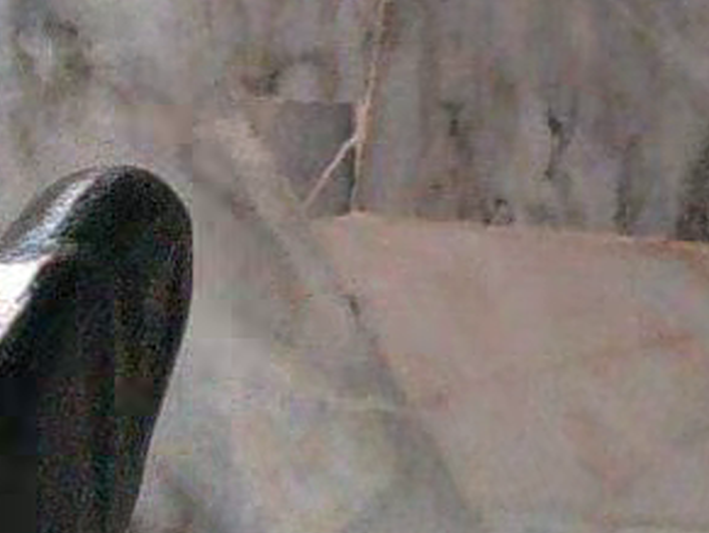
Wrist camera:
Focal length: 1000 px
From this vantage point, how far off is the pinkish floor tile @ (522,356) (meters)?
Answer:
0.737 m
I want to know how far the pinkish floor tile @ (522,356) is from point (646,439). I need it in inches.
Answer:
4.2 in
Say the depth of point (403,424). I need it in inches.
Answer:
28.9 in
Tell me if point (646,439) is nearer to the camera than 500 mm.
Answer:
nope
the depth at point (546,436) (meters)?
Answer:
0.721 m
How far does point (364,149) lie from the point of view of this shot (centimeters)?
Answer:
79.5 cm
